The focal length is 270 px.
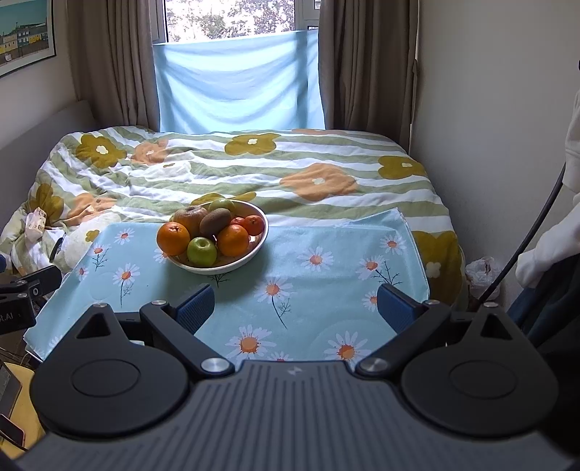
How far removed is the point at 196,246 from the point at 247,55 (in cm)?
150.0

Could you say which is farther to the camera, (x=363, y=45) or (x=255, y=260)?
(x=363, y=45)

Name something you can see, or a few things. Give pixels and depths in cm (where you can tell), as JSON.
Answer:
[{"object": "kiwi", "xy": [215, 222], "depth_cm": 46.5}, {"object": "green apple", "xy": [201, 250], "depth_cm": 43.1}, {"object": "light blue daisy cloth", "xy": [319, 275], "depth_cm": 45.3}, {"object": "white bowl", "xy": [261, 238], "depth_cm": 48.5}, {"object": "striped flowered duvet", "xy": [253, 170], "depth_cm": 112.8}, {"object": "black cable", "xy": [526, 240]}]

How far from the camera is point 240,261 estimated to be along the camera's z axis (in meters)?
0.44

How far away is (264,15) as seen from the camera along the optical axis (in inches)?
51.40

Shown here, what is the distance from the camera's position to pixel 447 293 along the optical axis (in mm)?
682

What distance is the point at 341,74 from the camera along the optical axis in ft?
4.59

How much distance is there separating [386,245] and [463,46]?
97.4 cm

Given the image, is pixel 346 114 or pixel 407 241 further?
pixel 346 114

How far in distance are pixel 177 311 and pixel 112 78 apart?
76.28 inches

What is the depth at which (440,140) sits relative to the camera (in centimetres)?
111.7

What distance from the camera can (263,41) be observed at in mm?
1393

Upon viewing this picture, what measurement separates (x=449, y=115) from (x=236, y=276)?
1136 mm

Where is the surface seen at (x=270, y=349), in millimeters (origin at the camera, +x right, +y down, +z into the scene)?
(-32, 174, 347)

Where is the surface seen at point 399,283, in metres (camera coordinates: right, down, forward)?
(0.180, 0.101, 0.429)

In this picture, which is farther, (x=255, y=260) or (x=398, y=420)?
(x=255, y=260)

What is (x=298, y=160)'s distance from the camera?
3.873ft

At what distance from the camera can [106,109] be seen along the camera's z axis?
4.661ft
